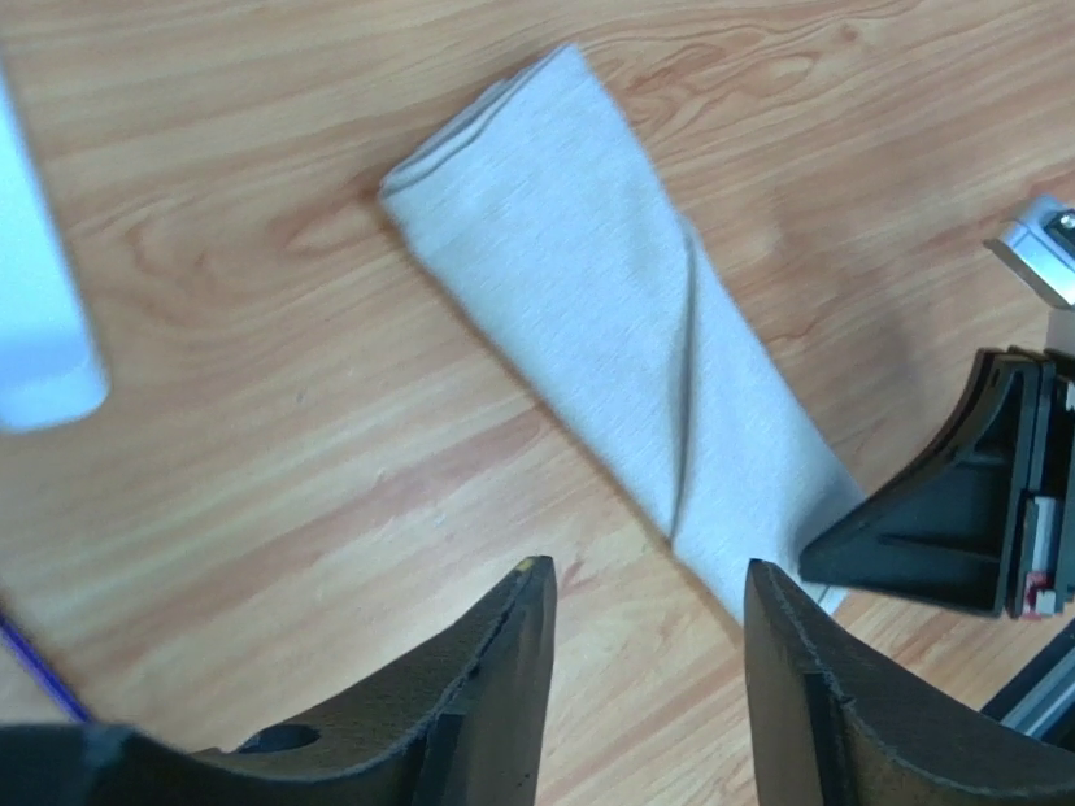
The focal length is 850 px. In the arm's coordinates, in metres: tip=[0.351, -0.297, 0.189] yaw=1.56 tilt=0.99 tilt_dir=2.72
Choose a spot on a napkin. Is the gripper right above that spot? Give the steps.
Napkin: at (631, 332)
Going straight down, the gripper lands at: (390, 525)
Error right in the image ≈ 0.085 m
Error up in the image ≈ 0.074 m
Image right, in the arm's axes = (cos(yaw), sin(yaw)) = (cos(1.56), sin(1.56)) = (0.011, 1.000)
Image up, in the arm's axes = (-sin(yaw), cos(yaw)) = (-1.000, 0.011)
Move = error right * image right + error up * image up = 0.085 * (0.011, 1.000) + 0.074 * (-1.000, 0.011) = (-0.073, 0.086) m
New position = tip + move = (0.351, -0.297) + (-0.073, 0.086) = (0.278, -0.211) m
Length of the move = sqrt((-0.073)^2 + 0.086^2) = 0.113 m
Lined up (within 0.02 m)? 0.113 >= 0.02, so no
